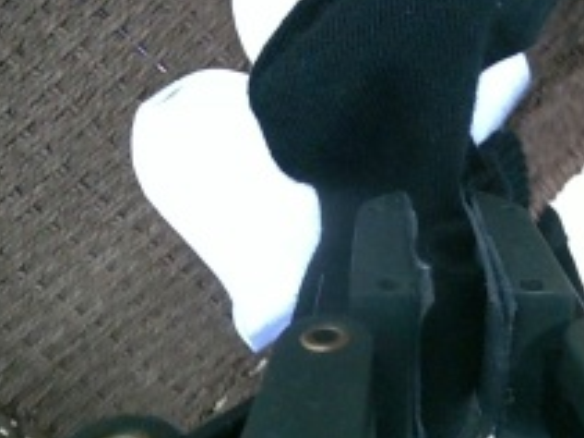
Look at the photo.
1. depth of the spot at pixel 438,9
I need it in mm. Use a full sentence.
Relative to the camera, the spot at pixel 438,9 sits at a depth of 98 millimetres.
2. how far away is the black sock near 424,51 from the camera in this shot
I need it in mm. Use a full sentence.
From the viewpoint of this photo, the black sock near 424,51 is 101 millimetres away.
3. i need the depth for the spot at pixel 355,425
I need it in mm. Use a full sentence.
The image puts the spot at pixel 355,425 at a depth of 58 millimetres.
